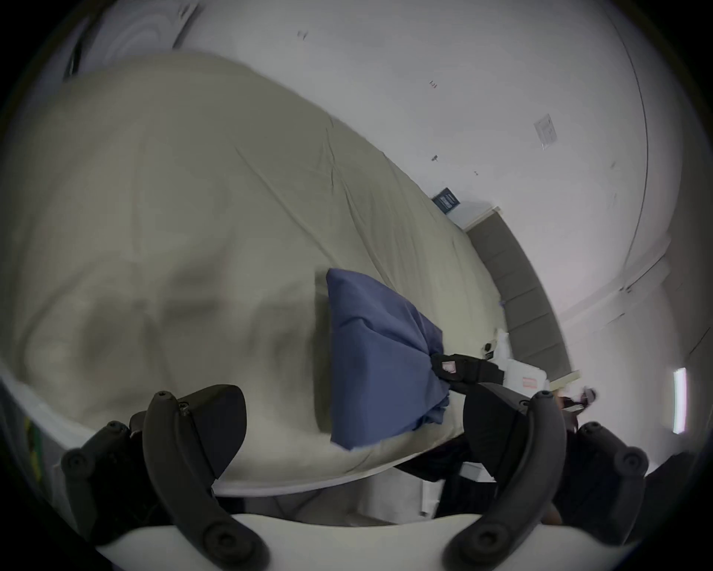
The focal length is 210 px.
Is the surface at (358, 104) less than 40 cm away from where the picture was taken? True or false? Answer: False
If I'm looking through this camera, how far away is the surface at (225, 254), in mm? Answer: Approx. 162 mm
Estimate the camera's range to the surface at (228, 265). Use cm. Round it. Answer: Approx. 16 cm
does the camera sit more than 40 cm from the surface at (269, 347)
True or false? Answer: False
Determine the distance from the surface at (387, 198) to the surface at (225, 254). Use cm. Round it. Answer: Approx. 46 cm
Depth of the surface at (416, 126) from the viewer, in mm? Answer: Approx. 877 mm
